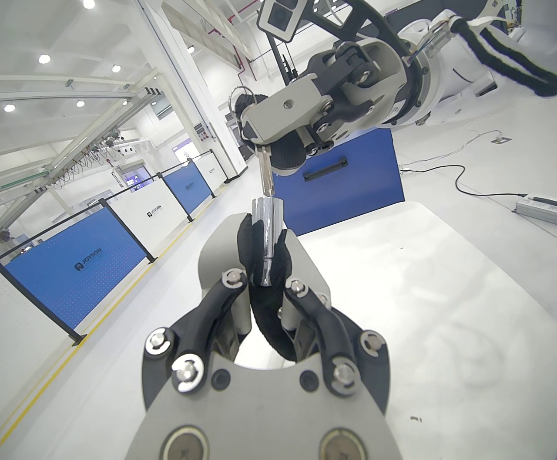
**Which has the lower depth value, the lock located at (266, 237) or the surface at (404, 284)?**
the lock located at (266, 237)

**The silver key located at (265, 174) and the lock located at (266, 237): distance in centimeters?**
roughly 4.2 cm

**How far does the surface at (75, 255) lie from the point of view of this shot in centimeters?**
roughly 249.2 cm

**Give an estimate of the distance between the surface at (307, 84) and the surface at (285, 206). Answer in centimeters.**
roughly 63.8 cm

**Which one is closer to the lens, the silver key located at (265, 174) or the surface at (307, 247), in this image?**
the silver key located at (265, 174)

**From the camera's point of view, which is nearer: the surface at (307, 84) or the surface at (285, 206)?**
the surface at (307, 84)

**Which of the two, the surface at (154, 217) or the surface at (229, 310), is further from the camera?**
the surface at (154, 217)

